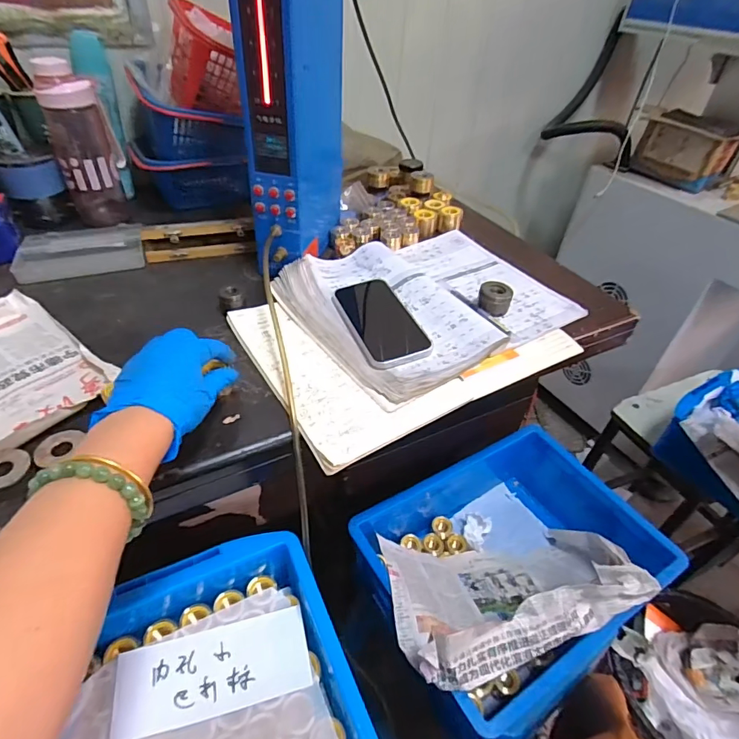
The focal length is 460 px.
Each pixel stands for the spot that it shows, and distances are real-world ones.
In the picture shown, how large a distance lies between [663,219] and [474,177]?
1.461ft

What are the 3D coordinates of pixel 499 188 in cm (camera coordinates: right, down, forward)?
(35.0, -48.6, 122.7)

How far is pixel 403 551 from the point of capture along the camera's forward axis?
1.975ft

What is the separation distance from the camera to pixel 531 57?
3.359 feet

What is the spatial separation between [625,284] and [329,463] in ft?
3.431

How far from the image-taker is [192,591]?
18.25 inches

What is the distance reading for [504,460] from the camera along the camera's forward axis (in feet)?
2.429

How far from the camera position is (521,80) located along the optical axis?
1.059 m

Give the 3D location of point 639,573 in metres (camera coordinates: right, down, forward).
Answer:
(0.288, 0.218, 0.488)

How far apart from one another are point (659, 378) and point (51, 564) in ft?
4.273

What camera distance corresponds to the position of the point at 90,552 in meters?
0.230

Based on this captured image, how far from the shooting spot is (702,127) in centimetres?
94.9

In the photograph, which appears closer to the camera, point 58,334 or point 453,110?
point 58,334

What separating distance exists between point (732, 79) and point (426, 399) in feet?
3.530

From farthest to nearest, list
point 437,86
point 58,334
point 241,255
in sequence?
point 437,86
point 241,255
point 58,334

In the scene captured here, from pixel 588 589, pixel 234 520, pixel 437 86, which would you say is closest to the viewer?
pixel 588 589

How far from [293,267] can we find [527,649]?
498 mm

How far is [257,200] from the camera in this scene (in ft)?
1.829

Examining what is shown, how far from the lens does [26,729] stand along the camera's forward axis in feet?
0.584

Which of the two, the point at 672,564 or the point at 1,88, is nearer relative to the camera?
the point at 672,564

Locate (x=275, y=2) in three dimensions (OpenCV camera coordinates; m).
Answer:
(-0.088, -0.343, 0.427)

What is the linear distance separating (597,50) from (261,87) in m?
0.997

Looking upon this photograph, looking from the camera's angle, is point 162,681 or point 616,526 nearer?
point 162,681
